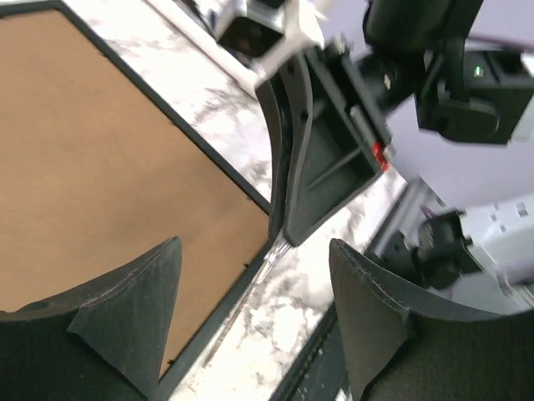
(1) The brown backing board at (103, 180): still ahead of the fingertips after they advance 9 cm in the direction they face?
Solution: Yes
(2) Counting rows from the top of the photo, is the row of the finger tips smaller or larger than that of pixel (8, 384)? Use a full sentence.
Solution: The row number is smaller for the finger tips.
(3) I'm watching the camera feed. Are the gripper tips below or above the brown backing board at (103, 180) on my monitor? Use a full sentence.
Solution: The gripper tips appear below the brown backing board at (103, 180) in the frame.
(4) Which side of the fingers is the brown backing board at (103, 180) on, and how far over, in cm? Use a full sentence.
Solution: The arm's lateral step to align the jaws with the brown backing board at (103, 180) is 17.2 cm left.
